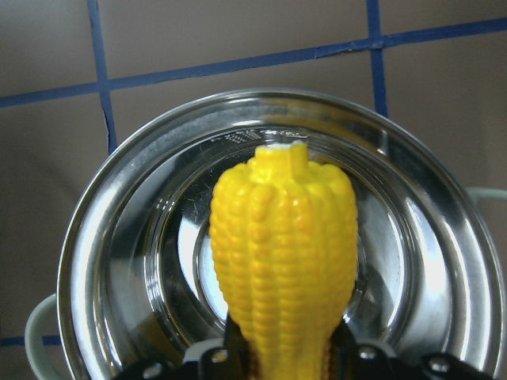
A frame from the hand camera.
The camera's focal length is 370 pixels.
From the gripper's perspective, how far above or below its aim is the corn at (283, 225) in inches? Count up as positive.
2.0

